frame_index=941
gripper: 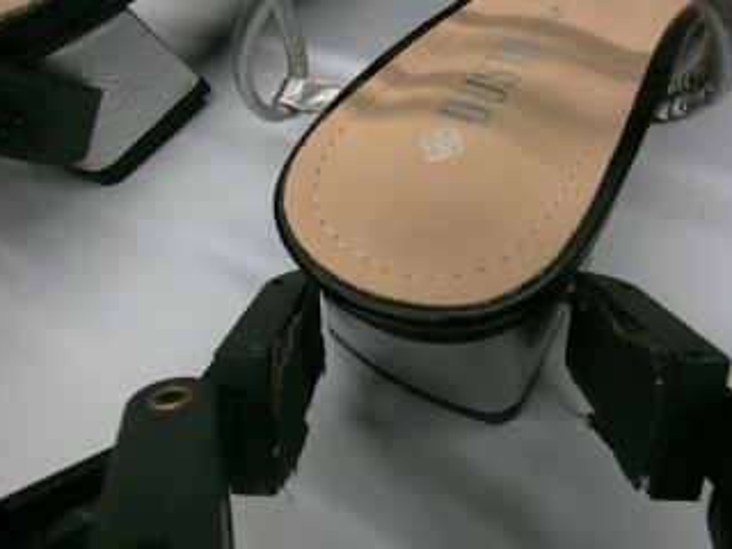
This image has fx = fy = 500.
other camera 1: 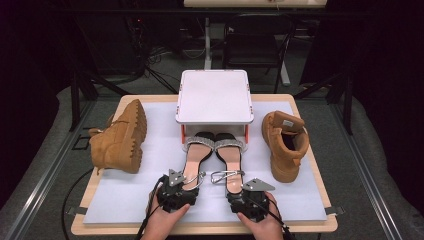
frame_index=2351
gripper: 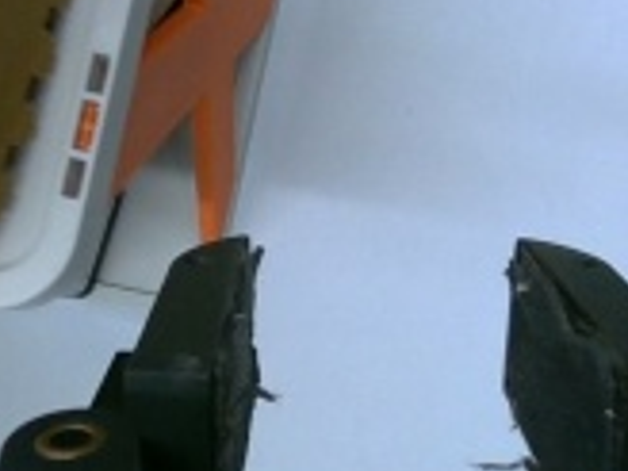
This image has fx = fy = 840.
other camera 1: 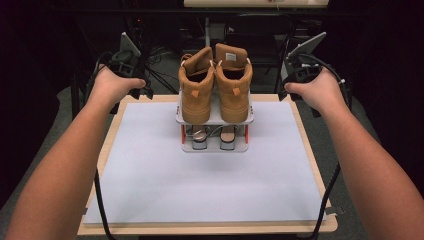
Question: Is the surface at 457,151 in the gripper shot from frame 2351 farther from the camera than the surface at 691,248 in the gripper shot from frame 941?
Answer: yes

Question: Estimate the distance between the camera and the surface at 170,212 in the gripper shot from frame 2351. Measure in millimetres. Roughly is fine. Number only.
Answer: 368

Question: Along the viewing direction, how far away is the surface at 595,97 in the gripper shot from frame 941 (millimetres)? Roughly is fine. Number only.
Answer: 91

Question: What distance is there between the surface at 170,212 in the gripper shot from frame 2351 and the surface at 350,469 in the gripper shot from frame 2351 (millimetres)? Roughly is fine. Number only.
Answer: 137

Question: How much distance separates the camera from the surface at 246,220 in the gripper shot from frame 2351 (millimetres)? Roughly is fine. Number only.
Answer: 374

